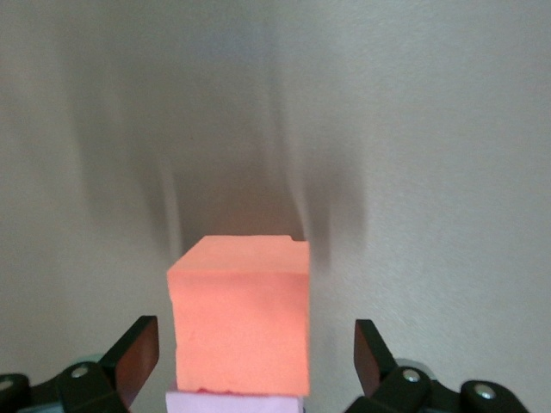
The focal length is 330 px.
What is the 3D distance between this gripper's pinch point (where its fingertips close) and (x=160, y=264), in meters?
0.08

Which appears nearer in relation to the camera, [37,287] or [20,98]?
[20,98]

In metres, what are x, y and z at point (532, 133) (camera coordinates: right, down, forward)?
(0.131, -0.039, 0.170)

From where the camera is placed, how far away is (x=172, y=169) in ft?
0.64

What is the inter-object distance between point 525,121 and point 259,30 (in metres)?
0.14

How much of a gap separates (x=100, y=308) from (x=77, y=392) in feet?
0.46

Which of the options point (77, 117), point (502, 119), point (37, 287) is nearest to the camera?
point (502, 119)

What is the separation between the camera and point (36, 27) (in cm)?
18.6

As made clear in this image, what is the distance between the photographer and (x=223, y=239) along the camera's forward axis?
19.0 centimetres

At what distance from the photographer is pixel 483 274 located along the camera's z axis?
0.19 meters

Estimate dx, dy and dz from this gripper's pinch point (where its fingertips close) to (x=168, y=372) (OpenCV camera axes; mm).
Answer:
(-64, 47, 59)

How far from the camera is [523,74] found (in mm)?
166

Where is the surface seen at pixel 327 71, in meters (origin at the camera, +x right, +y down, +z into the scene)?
(0.026, -0.073, 0.175)

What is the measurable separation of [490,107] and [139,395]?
280mm

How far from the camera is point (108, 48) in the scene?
0.604ft

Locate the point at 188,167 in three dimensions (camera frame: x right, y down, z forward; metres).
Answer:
(-0.052, -0.025, 0.193)

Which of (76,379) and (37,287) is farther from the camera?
(37,287)

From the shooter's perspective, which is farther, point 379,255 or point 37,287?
point 37,287

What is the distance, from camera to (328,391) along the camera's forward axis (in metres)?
0.21

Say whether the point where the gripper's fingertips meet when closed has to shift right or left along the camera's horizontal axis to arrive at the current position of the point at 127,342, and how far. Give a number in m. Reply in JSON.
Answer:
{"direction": "left", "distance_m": 0.046}

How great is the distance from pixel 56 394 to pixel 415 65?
0.661ft

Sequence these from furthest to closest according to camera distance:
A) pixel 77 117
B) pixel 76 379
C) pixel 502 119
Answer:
1. pixel 77 117
2. pixel 502 119
3. pixel 76 379

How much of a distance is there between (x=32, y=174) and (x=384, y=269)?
221mm

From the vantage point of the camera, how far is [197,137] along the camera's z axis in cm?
18.9

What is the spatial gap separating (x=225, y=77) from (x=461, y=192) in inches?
5.60

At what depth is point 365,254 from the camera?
0.19 m

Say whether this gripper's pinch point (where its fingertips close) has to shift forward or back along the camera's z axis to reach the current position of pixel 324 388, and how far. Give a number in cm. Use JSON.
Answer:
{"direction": "forward", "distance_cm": 4.8}
